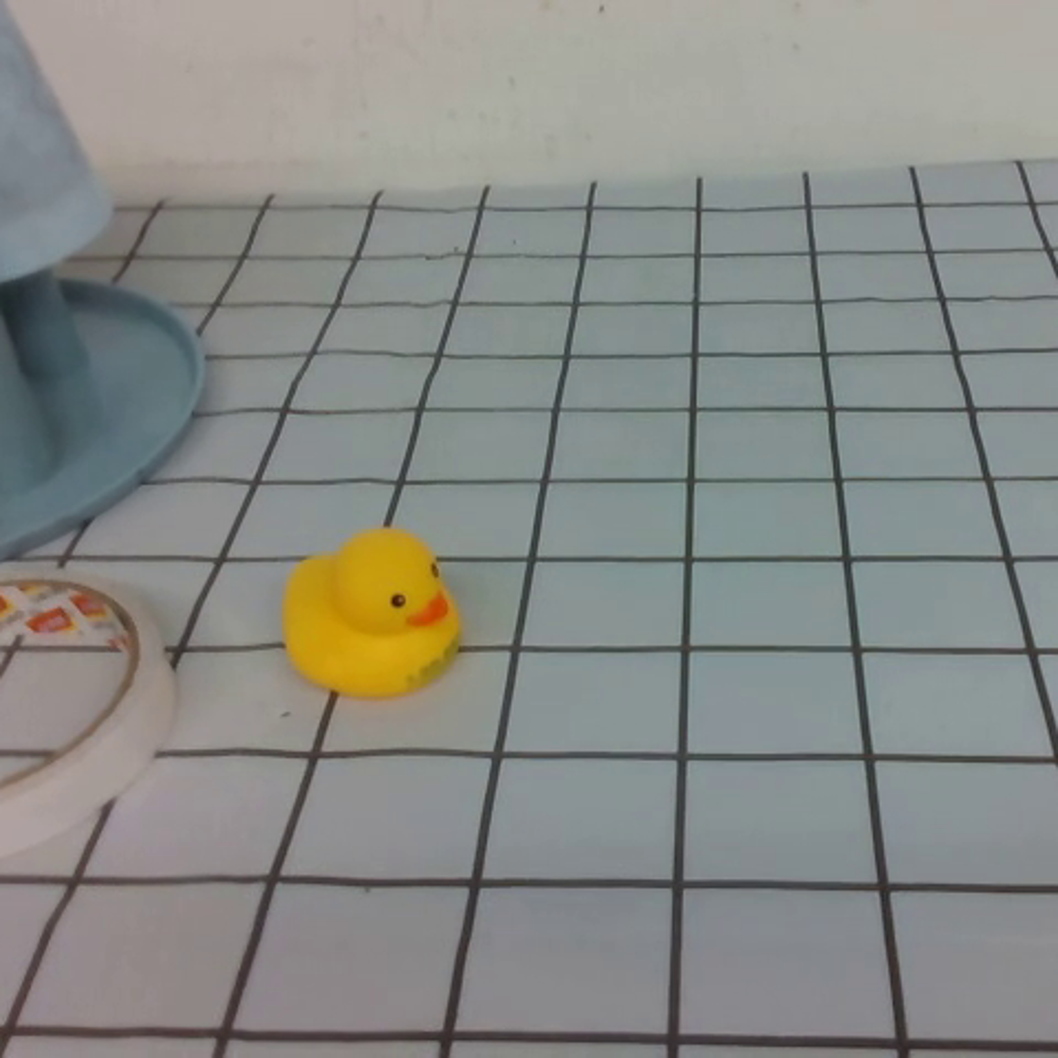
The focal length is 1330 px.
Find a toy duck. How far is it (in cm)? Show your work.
Pixel: (369, 607)
Edges: (290, 653), (444, 588)
Size in the image = √((444 - 290)² + (653 - 588)²) = 167 px
Real size ≈ 3.9 cm
Depth = focal length × real size / size in the image = 1330 × 3.9 / 167 = 31.1 cm
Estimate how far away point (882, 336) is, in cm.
42.6
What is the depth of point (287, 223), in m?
0.49
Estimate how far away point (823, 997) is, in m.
0.25
